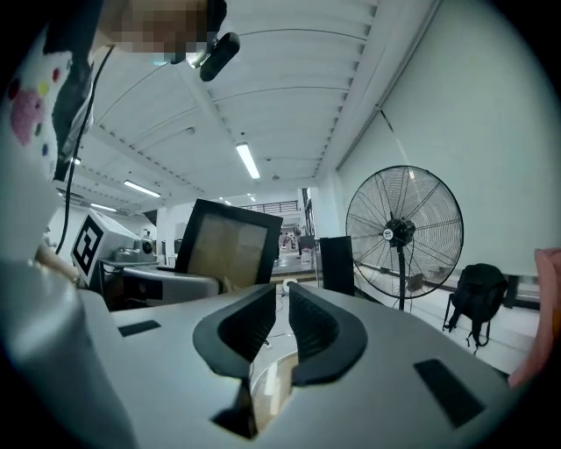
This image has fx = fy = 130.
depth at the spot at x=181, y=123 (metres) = 1.5
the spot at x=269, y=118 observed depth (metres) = 1.8
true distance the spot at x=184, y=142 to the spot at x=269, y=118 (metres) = 1.6
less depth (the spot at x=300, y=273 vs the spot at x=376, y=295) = spot at x=376, y=295
